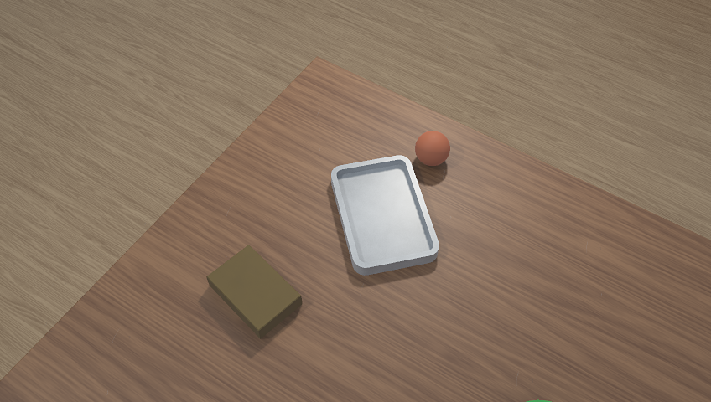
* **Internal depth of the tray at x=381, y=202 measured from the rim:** 0.9 centimetres
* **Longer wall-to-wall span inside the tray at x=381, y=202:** 12.2 centimetres
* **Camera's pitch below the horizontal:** 55°
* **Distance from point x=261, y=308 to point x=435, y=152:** 25.8 centimetres
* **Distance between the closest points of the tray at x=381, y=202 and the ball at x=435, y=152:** 1.0 centimetres
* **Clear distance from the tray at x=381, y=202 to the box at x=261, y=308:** 6.5 centimetres
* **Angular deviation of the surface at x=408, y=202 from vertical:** 90°
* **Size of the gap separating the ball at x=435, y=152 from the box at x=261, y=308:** 21.0 centimetres
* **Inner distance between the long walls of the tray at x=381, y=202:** 7.9 centimetres
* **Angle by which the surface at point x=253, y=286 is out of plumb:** 90°
